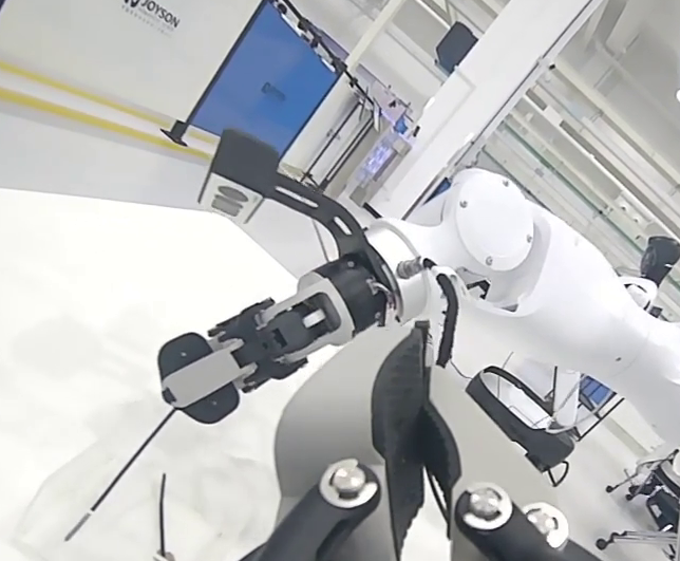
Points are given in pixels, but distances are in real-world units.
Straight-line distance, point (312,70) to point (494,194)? ~387.3 centimeters
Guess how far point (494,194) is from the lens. ~36.6 centimeters
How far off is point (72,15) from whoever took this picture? ~247.4 centimeters
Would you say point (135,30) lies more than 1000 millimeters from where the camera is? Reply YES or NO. YES
